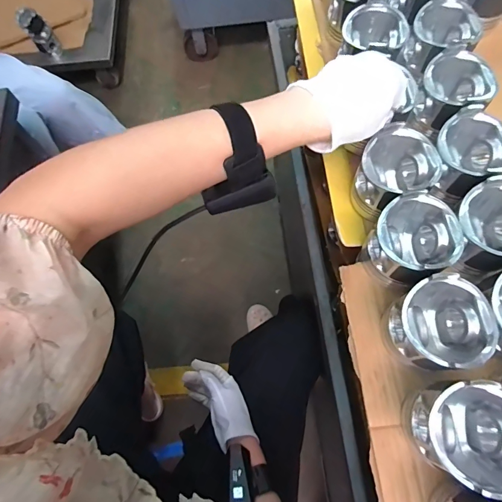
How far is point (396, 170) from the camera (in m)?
0.379
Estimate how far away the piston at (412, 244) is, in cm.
38.7
